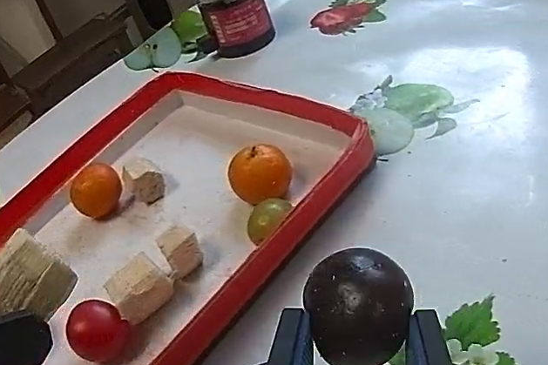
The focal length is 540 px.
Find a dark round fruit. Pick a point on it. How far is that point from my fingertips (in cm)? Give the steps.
Where the fingertips would meet: at (359, 335), depth: about 12.9 cm
Dark round fruit: at (357, 296), depth: about 11.4 cm
Ahead = object depth - fingertip depth = 11.4 - 12.9 = -1.5 cm
Right of the fingertips: about 0.0 cm
Down from the fingertips: about -1.3 cm
Total distance = sqrt(ahead^2 + right^2 + down^2) = sqrt((-1.5)^2 + 0.0^2 + (-1.3)^2) = 2.0 cm
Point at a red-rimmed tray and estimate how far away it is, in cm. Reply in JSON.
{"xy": [183, 119], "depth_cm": 39.4}
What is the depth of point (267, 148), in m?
0.294
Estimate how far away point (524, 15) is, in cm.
40.5
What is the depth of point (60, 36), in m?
1.839
